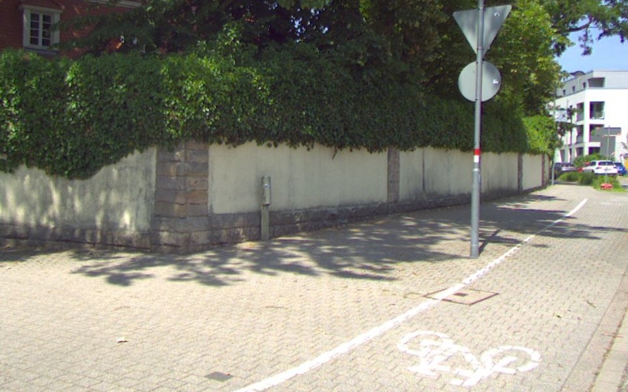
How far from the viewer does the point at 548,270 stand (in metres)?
9.25

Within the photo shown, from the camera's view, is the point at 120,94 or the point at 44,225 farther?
the point at 44,225

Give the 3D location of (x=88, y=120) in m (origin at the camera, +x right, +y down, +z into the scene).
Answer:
(-3.83, -1.24, 10.55)

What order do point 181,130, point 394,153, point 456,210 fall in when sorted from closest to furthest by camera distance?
point 181,130 → point 394,153 → point 456,210

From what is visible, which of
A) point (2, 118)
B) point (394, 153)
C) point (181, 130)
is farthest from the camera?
point (394, 153)

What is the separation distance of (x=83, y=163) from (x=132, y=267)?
2.93m

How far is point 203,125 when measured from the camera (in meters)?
9.91

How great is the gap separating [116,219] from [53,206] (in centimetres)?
133

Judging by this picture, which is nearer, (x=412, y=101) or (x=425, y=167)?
(x=412, y=101)

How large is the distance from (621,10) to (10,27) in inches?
1109

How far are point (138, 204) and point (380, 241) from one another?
4.09 meters

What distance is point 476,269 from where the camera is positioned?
917 cm

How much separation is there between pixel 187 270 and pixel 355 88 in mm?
6252

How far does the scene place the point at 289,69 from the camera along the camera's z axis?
37.8 ft

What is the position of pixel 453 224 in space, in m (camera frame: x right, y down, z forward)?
(2.67, 0.53, 13.37)

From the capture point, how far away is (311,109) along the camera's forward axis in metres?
12.0

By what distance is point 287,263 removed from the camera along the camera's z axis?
30.4ft

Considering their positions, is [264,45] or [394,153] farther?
[394,153]

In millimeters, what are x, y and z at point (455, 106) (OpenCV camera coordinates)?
(3640, -2289, 17882)

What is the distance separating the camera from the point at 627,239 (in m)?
12.2

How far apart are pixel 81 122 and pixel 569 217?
35.8 ft

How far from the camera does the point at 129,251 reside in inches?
405

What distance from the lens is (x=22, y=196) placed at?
1095 cm
